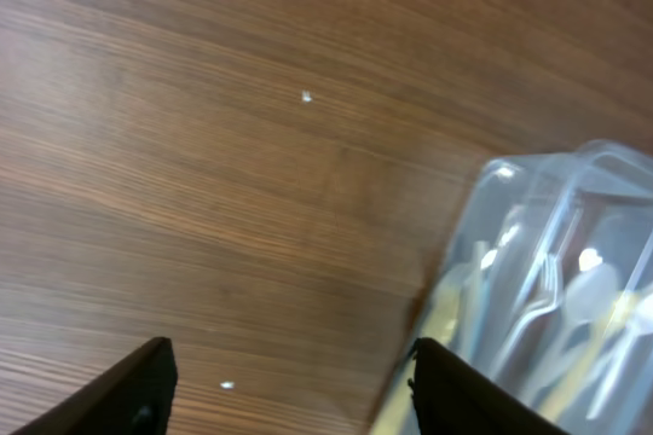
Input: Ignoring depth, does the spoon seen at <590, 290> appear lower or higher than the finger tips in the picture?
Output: higher
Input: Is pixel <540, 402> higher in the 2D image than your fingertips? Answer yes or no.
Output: no
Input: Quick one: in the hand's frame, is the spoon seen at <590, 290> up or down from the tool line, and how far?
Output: down: 15.3 centimeters
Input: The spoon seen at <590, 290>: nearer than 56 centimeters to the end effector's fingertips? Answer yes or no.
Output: yes
